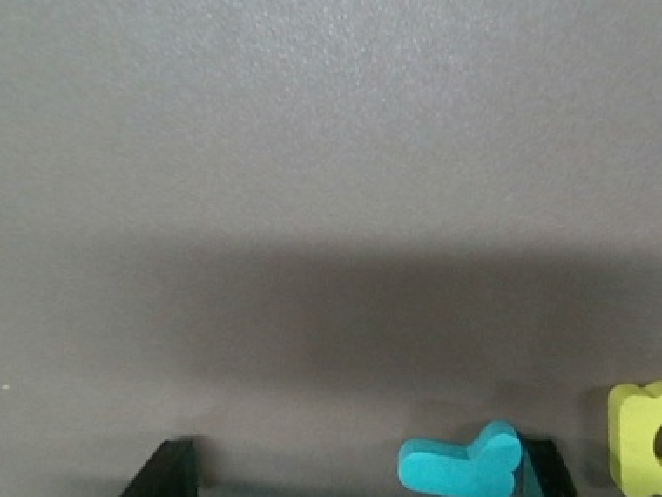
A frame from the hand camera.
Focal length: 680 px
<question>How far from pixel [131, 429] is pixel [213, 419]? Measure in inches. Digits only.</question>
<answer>0.7</answer>
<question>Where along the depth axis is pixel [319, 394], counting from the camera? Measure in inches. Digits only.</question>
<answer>6.0</answer>
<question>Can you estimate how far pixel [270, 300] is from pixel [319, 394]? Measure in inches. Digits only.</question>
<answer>0.9</answer>
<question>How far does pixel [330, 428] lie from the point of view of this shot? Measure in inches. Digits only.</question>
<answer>6.1</answer>
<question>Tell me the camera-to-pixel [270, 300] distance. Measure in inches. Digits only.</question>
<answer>5.9</answer>
